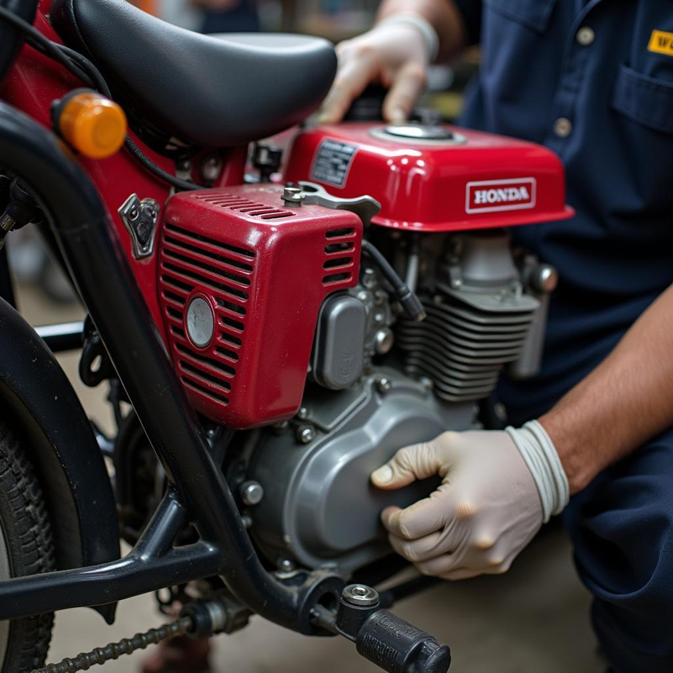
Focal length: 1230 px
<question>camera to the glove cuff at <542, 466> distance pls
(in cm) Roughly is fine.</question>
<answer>The glove cuff at <542, 466> sits about 105 centimetres away.</answer>
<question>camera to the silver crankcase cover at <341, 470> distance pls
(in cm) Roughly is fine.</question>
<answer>The silver crankcase cover at <341, 470> sits about 103 centimetres away.</answer>
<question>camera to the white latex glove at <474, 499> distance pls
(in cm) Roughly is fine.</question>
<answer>The white latex glove at <474, 499> sits about 101 centimetres away.</answer>
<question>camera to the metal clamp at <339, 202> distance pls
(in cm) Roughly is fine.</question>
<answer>The metal clamp at <339, 202> sits about 99 centimetres away.</answer>
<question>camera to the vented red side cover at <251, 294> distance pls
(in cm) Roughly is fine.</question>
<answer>The vented red side cover at <251, 294> sits about 93 centimetres away.</answer>
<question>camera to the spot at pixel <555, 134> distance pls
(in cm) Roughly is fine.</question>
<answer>The spot at pixel <555, 134> sits about 125 centimetres away.</answer>
